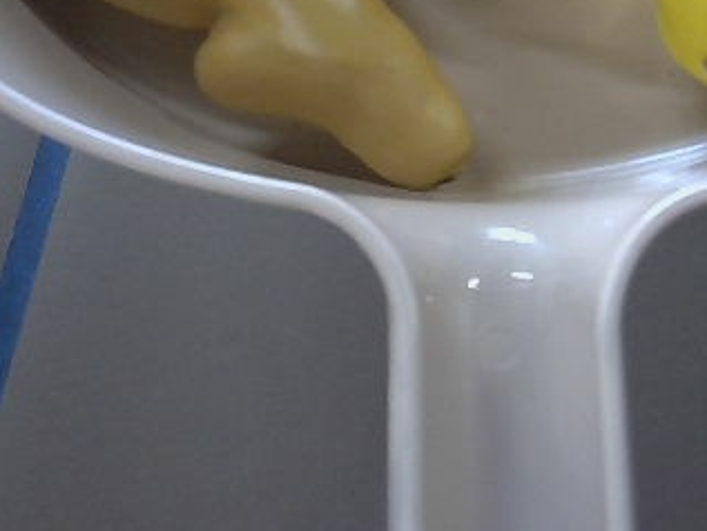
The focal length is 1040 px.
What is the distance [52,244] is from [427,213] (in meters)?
0.212

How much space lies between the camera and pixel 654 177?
0.179m

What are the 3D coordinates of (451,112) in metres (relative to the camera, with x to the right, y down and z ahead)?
(0.016, -0.025, 0.168)

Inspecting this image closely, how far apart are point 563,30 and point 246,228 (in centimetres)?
15.4

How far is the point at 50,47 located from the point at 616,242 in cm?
10.1

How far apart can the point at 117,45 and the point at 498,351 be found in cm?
9.9

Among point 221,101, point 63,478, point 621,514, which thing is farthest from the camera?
point 63,478

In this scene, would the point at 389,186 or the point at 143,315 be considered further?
the point at 143,315

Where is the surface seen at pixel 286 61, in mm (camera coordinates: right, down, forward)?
(-11, -32, 163)

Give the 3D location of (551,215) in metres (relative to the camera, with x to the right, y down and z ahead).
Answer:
(0.026, -0.007, 0.134)

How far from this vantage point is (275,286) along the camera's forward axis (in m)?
0.321

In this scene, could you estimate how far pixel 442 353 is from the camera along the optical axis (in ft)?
0.420

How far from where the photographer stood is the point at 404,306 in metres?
0.128

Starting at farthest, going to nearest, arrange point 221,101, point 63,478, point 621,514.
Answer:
point 63,478
point 221,101
point 621,514

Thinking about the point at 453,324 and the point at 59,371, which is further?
the point at 59,371

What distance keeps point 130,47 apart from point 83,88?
2.6 centimetres

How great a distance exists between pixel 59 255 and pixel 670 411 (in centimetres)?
19.1

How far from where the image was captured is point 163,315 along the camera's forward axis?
0.318 m

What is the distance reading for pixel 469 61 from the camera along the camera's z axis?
19.4 cm

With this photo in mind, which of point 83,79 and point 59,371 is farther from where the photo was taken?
point 59,371

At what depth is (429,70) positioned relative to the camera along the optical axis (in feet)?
0.549

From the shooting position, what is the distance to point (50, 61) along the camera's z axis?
6.64 inches

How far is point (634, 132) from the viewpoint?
0.187 m
